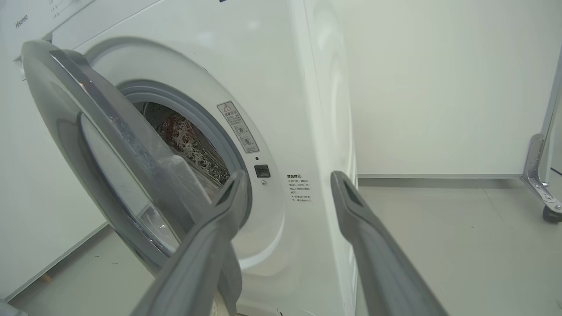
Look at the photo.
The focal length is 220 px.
viewer distance to the big white washing machine at (307, 110): 8.9 inches.
camera depth of pixel (57, 180): 33.4 inches.
pixel (293, 265) range from camera: 14.2 inches.
